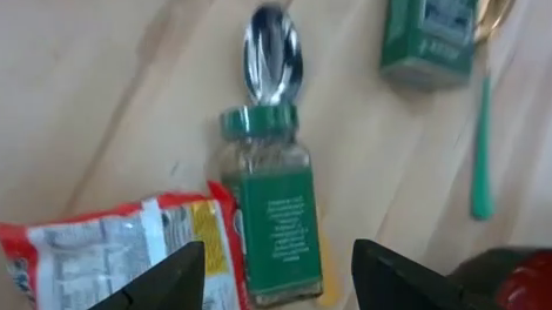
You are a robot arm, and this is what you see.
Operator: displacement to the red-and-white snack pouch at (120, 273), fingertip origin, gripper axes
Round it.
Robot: Move the gripper 3 inches to the left, 2 inches down and 2 inches forward.
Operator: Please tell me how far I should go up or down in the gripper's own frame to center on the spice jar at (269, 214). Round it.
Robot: The gripper's vertical error to the spice jar at (269, 214), expressed in its own frame, is 1 inch down.
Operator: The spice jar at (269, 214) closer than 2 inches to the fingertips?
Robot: no
